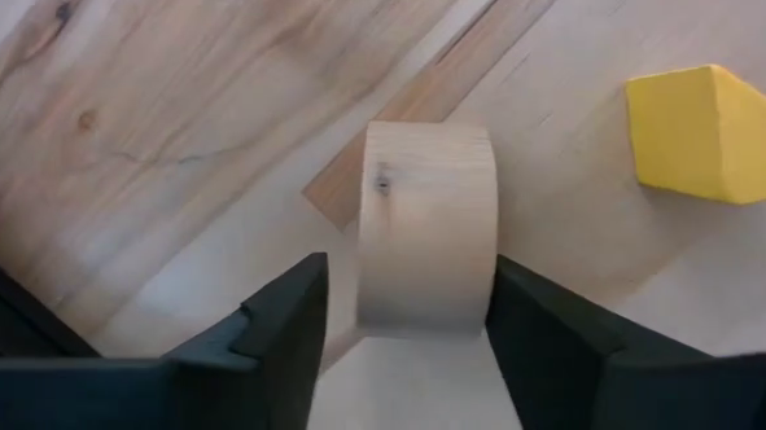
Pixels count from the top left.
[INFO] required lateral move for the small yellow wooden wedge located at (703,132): Right
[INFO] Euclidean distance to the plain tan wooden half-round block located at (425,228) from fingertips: 2.4 cm
